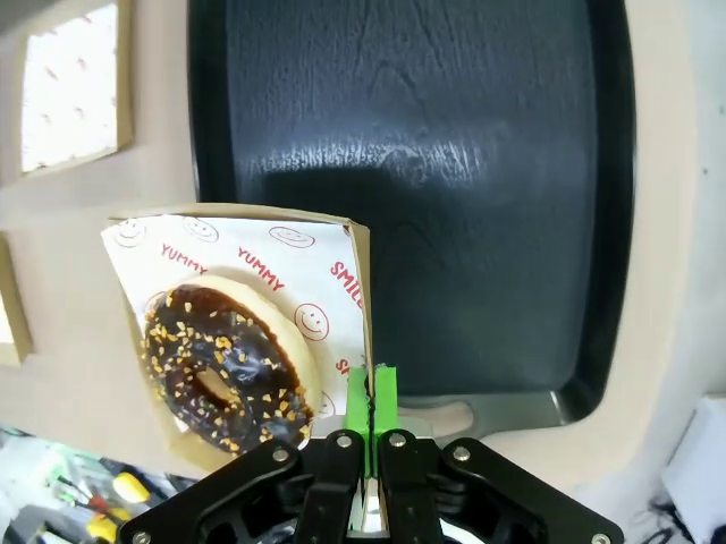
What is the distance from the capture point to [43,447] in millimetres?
592

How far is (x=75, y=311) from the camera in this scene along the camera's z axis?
331mm

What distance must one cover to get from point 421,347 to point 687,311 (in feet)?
4.193

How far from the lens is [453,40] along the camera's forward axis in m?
0.228

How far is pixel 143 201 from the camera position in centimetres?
28.8

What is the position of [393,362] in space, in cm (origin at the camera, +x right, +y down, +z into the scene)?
(2.2, 6.1, 30.5)

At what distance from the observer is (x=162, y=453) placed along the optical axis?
0.377 m

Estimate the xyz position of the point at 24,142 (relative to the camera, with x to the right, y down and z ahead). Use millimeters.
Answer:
(-316, -129, 273)

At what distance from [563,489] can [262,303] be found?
36.7 cm

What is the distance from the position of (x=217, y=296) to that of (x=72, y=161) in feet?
0.852

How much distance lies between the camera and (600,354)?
0.267 meters

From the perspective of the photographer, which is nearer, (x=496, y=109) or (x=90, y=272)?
(x=496, y=109)

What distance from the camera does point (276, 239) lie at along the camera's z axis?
5.41 inches

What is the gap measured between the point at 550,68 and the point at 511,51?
0.095 feet

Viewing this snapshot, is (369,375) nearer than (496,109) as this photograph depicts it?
Yes

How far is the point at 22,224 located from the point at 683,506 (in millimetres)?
2102

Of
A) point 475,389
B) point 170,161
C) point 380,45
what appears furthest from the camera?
point 475,389

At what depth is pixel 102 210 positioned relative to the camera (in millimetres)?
295

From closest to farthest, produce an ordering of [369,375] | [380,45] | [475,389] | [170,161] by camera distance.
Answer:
[369,375] → [380,45] → [170,161] → [475,389]

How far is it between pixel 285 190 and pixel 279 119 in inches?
1.92

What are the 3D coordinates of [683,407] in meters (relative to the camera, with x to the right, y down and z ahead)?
(1.241, 0.492, 1.199)

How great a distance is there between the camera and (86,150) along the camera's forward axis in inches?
10.97

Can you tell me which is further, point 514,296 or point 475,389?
point 475,389
